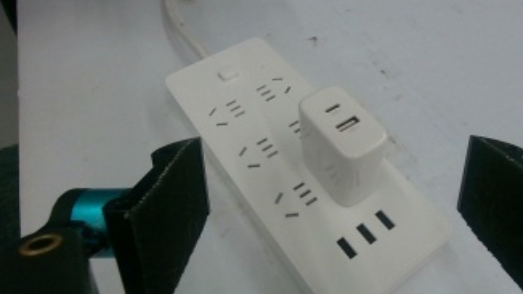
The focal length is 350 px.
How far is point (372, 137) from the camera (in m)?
0.164
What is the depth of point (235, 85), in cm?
25.3
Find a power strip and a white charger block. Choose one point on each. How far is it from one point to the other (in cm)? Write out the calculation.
Power strip: pixel (350, 249), depth ≈ 18.6 cm
White charger block: pixel (342, 132), depth ≈ 16.7 cm
Offset in the image plane ≈ 6.0 cm
Depth offset = 18.6 - 16.7 = 1.9 cm
Total distance = sqrt(offset in the image plane^2 + depth offset^2) = sqrt(6.0^2 + 1.9^2) = 6.3 cm
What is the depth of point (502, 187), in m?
0.091
